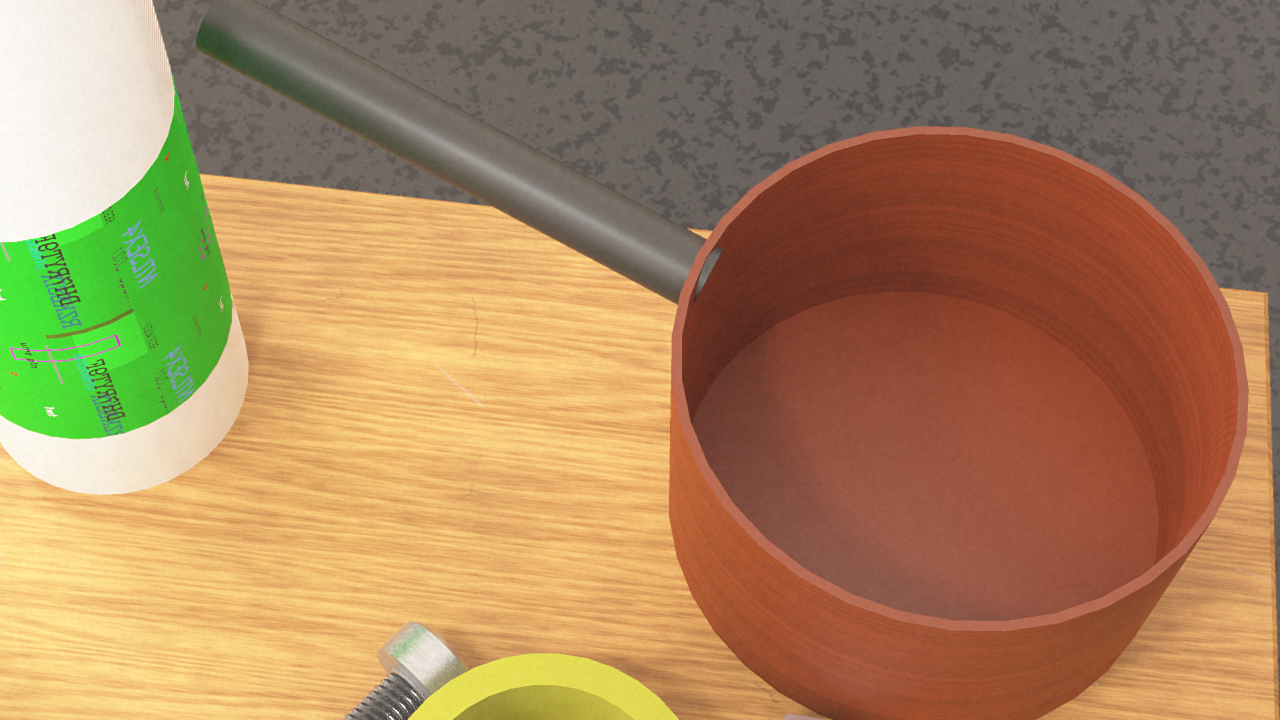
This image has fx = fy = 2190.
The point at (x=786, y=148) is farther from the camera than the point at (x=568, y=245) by 1.0 metres.
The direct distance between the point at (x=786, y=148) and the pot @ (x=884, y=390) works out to 0.9 metres.
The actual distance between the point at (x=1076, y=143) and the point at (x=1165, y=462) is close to 1.0 metres.
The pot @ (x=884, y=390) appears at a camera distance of 0.7 metres.
